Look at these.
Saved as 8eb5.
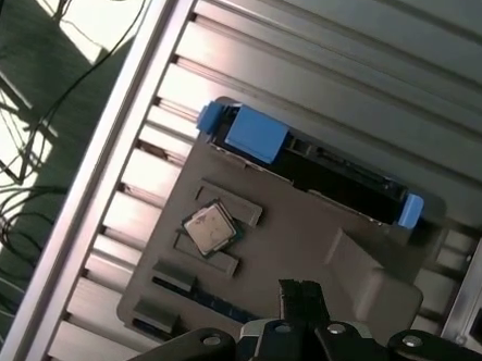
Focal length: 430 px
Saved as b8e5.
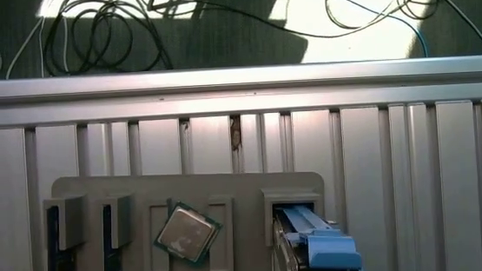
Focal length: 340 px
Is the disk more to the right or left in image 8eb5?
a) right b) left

a) right

